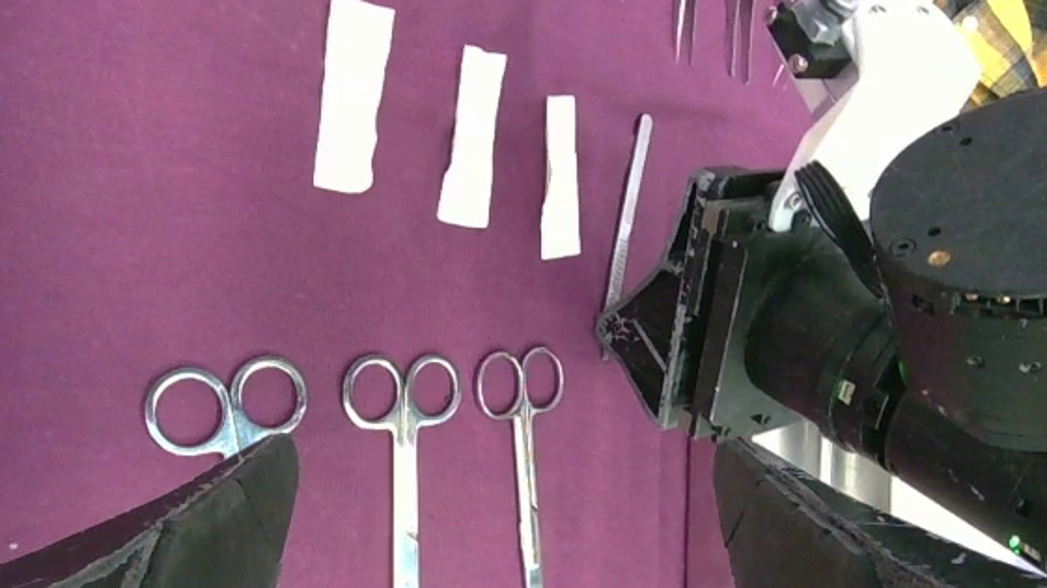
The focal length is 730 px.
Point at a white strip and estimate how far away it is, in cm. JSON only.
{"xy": [357, 25], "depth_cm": 26.8}
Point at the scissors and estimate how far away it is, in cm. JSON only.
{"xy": [237, 432], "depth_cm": 24.8}
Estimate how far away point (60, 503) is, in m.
0.217
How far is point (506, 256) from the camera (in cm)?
31.7
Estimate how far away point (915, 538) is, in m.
0.091
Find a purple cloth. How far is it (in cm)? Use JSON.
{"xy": [112, 223], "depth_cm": 22.3}
